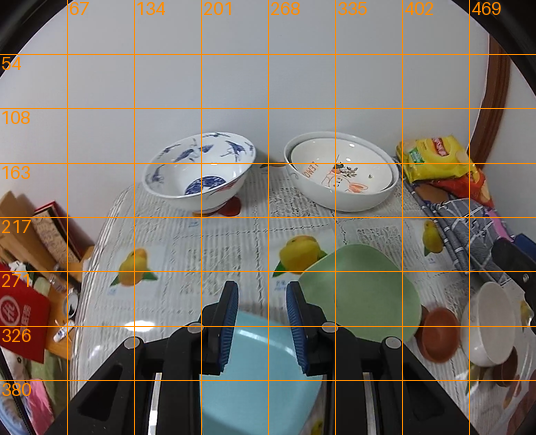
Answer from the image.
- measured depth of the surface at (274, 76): 12.6 inches
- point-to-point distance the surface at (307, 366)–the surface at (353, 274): 8.5 inches
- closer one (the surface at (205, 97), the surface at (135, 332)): The surface at (135, 332)
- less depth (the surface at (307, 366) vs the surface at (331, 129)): The surface at (307, 366)
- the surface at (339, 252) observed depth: 10.0 inches
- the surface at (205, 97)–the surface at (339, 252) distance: 13.4 inches
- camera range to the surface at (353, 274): 10.0 inches
